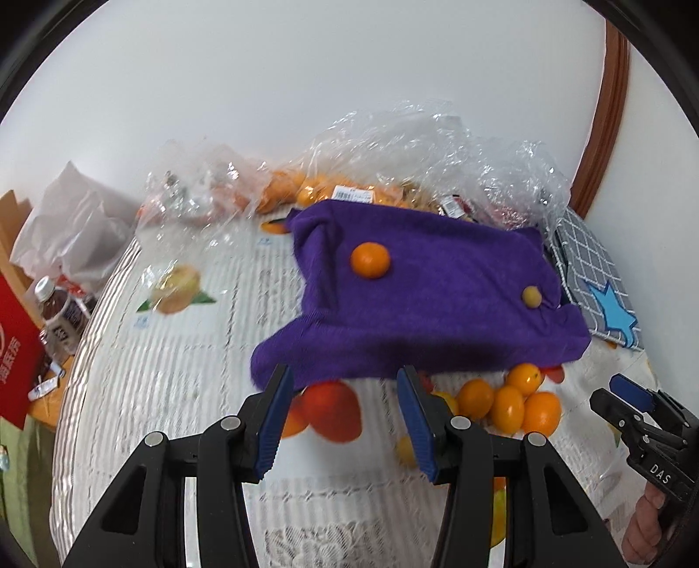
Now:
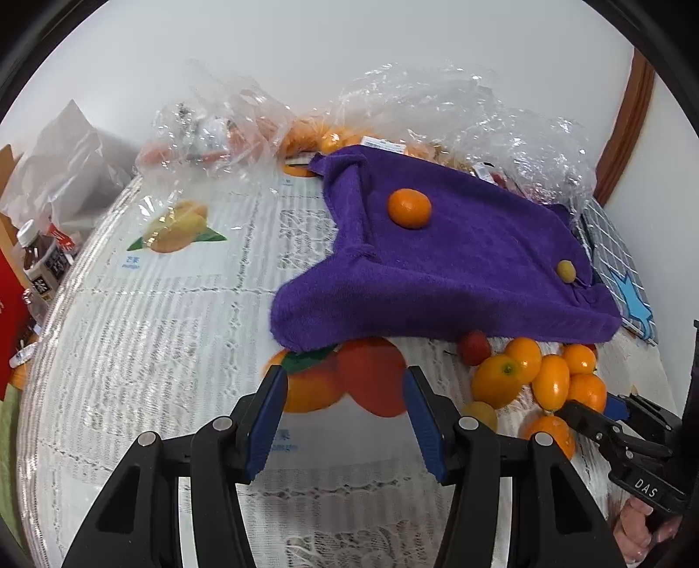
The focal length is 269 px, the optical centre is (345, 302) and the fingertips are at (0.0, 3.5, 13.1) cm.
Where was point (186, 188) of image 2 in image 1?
[181, 251]
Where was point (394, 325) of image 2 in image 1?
[349, 371]
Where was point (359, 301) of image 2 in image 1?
[317, 354]
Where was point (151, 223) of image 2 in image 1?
[154, 289]
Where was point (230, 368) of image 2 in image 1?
[224, 408]
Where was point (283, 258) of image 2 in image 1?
[262, 317]
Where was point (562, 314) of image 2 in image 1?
[521, 343]
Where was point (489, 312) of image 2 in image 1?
[441, 351]
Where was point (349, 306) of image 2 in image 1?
[309, 358]
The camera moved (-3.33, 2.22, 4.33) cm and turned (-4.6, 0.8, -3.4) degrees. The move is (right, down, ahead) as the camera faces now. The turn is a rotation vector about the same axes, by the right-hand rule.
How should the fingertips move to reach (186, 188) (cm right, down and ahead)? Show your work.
Match in image 1: (181, 251)
Lens distortion: too large to triangulate
Estimated depth ~ 20.4 cm
Right of the camera ~ -15.0 cm
Down from the camera ~ -10.8 cm
From the fingertips = (right, down, depth) - fingertips = (-15.0, -10.8, 20.4) - (0.0, 3.5, 13.1) = (-15.0, -14.3, 7.3) cm
Between the fingers? no
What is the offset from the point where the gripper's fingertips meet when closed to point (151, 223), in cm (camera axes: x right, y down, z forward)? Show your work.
Match in image 1: (154, 289)
Lens distortion: too large to triangulate
Estimated depth ~ 16.9 cm
Right of the camera ~ -15.7 cm
Down from the camera ~ -6.4 cm
From the fingertips = (right, down, depth) - fingertips = (-15.7, -6.4, 16.9) - (0.0, 3.5, 13.1) = (-15.7, -9.9, 3.8) cm
Between the fingers? no
